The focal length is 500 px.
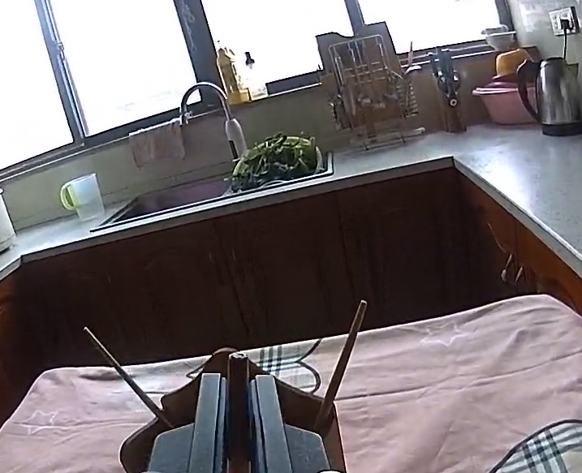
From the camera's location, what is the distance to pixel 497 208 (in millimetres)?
1020

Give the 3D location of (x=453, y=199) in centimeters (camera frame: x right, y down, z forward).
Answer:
(46.0, -10.5, 136.2)

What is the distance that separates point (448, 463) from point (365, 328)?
3.668 feet

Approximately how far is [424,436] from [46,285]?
146.8cm

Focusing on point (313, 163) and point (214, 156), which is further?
point (214, 156)

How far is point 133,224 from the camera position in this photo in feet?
4.88

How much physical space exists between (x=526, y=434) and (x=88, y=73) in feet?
7.36

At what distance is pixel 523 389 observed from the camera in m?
0.47

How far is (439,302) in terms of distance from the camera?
1.47m

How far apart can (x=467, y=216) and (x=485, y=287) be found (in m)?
0.20

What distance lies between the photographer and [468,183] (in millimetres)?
1232

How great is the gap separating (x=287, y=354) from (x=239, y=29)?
1.70 metres

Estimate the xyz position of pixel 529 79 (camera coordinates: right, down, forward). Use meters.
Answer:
(0.728, -0.473, 1.336)

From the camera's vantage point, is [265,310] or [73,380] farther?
[265,310]

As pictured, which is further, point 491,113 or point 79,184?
point 79,184

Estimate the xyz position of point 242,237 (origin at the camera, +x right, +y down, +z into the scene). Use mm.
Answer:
(-142, 2, 1458)

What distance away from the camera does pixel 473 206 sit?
1213mm

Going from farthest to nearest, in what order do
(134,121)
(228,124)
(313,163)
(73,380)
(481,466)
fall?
(134,121) → (228,124) → (313,163) → (73,380) → (481,466)

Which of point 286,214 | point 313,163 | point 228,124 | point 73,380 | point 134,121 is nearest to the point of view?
point 73,380

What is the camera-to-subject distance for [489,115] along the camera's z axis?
1.67m

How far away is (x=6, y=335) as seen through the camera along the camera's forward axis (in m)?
1.39

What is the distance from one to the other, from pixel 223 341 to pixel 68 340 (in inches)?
22.36

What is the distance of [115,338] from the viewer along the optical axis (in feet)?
5.26
